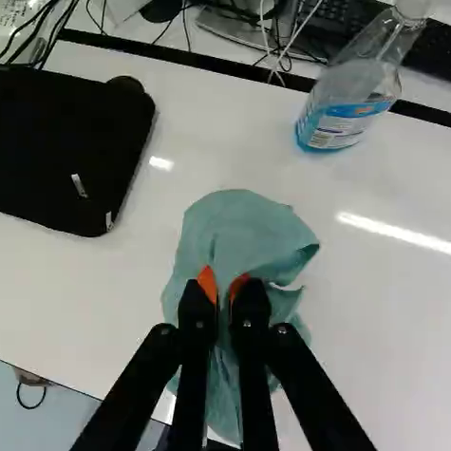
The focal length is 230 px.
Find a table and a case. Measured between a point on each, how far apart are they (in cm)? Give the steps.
Table: pixel (393, 329), depth ≈ 34.1 cm
Case: pixel (43, 153), depth ≈ 35.1 cm
Gap in the image plane ≈ 60.5 cm
Depth gap = 35.1 − 34.1 = 1.0 cm
Distance = √(gap in the image plane² + depth gap²) = √(60.5² + 1.0²) = 60.5 cm
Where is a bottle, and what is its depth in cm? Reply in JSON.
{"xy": [338, 124], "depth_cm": 31.8}
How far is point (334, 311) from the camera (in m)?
0.346
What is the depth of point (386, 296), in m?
0.350
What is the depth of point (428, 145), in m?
0.392
